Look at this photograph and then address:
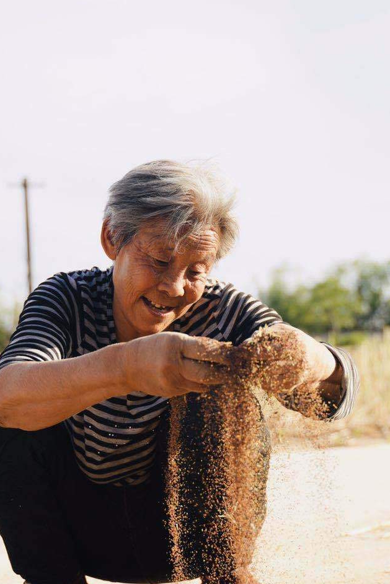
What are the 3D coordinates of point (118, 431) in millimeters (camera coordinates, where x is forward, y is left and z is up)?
(2482, 230, -419)

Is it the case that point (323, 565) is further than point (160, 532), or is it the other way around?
point (323, 565)

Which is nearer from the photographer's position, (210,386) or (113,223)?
(210,386)

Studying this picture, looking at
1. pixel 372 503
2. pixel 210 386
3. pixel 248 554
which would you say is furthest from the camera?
pixel 372 503

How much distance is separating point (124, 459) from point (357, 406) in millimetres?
7156

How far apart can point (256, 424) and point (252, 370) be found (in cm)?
31

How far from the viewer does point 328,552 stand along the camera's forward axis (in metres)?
3.44

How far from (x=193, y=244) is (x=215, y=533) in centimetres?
87

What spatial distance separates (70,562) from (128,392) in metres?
0.84

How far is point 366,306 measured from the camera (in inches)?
2904

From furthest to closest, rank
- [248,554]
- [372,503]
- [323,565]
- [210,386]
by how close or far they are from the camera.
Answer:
[372,503], [323,565], [248,554], [210,386]

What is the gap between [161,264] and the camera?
7.81 ft

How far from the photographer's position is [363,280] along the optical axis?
7837 cm

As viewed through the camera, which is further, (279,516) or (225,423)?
(279,516)

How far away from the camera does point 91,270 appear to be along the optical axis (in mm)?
2792

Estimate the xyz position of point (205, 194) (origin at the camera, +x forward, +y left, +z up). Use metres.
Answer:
(2.42, -0.03, 0.28)

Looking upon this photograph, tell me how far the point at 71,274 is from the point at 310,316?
58277 millimetres

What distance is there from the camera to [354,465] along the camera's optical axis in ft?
19.3

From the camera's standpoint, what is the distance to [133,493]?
2.61 meters

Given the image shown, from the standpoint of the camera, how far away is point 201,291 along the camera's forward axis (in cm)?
245

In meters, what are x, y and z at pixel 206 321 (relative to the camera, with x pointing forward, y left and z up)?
(2.59, -0.03, -0.09)

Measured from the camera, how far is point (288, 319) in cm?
4828

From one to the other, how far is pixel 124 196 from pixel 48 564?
1.19 meters
